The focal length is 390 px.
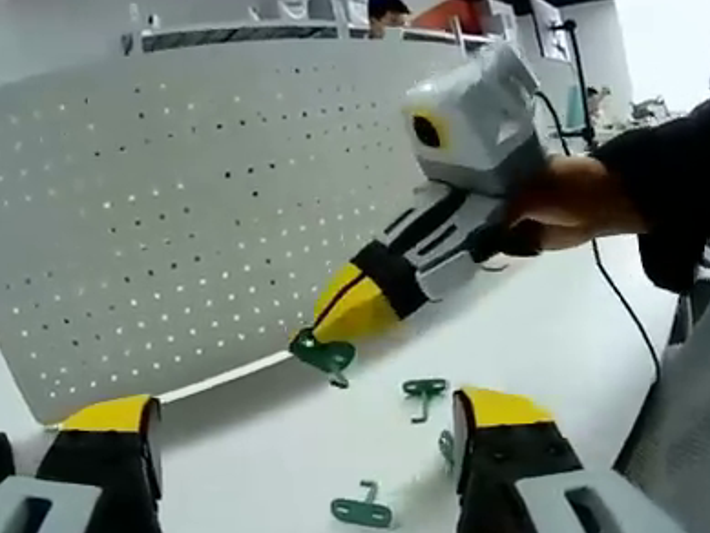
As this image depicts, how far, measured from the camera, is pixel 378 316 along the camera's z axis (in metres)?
0.21

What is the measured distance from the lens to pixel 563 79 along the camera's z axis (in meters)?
4.37

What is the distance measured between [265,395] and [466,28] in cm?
517.9

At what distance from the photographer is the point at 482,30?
13.967 feet

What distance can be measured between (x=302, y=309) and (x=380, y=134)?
0.24 metres

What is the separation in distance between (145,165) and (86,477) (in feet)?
1.09

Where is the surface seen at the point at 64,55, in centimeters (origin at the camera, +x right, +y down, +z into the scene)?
(-202.5, -144.2, 184.5)

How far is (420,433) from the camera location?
0.32m

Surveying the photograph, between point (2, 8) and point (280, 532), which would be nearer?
point (280, 532)

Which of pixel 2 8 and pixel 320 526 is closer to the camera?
pixel 320 526

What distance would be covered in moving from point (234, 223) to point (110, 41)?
2.77m

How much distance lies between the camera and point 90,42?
6.350 ft

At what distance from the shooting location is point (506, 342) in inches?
16.86

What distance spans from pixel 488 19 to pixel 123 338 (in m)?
5.42

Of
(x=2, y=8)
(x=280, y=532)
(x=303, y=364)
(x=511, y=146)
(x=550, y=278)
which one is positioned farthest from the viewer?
(x=2, y=8)

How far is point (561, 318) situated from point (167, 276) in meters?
0.47

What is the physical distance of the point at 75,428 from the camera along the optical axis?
0.07m

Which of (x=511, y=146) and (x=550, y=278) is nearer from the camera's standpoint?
(x=511, y=146)

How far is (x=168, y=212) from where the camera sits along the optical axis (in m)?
0.35

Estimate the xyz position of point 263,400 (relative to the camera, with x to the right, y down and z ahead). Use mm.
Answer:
(-93, 146, 390)

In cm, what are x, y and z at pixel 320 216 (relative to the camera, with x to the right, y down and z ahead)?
(-4.1, -5.9, 45.2)

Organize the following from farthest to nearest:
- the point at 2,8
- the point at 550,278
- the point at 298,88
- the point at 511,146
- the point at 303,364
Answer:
1. the point at 2,8
2. the point at 550,278
3. the point at 303,364
4. the point at 298,88
5. the point at 511,146

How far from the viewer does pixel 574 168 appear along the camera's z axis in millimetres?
218
